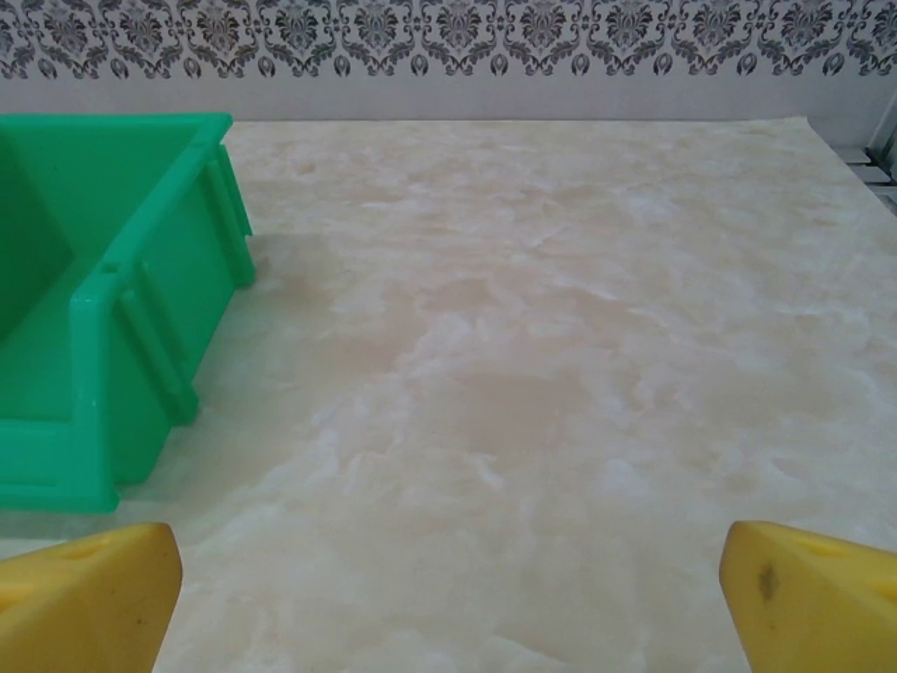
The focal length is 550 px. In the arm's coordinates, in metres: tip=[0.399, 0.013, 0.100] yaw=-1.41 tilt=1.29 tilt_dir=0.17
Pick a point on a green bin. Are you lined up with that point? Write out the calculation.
Green bin: pixel (126, 258)
Spot straight below the gripper: below the picture
Offset right in the picture ≈ -0.106 m
Offset up in the picture ≈ 0.107 m
Picture right, in the arm's axes = (cos(yaw), sin(yaw)) = (cos(-1.41), sin(-1.41)) = (0.160, -0.987)
Picture up, in the arm's axes = (-sin(yaw), cos(yaw)) = (0.987, 0.160)
Move = offset right * picture right + offset up * picture up = -0.106 * (0.160, -0.987) + 0.107 * (0.987, 0.160) = (0.089, 0.122) m
New position = tip + move = (0.399, 0.013) + (0.089, 0.122) = (0.488, 0.135) m
Distance to move = sqrt(0.089^2 + 0.122^2) = 0.151 m
Lined up (within 0.02 m)? 0.151 >= 0.02, so no
